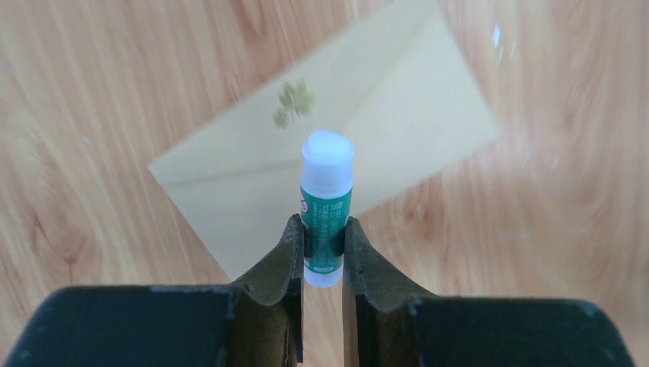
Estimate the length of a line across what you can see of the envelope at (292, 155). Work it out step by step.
Physical size ≈ 21.9 cm
Opposite edges: (184, 216), (463, 60)
Size in pixels = √((463 − 184)² + (216 − 60)²) = 320 px
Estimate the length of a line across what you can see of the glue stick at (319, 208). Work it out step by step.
Physical size ≈ 1.8 cm
Opposite edges: (301, 207), (349, 210)
Size in pixels = √((349 − 301)² + (210 − 207)²) = 48 px
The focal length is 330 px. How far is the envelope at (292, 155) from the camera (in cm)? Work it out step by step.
Depth = focal length × physical size ÷ size in pixels = 330 × 21.9 ÷ 320 = 22.6 cm
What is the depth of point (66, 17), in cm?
21.9
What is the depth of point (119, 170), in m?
0.241
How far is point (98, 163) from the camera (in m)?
0.241
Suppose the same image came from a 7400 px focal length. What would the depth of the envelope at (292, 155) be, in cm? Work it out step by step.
Depth = focal length × physical size ÷ size in pixels = 7400 × 21.9 ÷ 320 = 506.4 cm
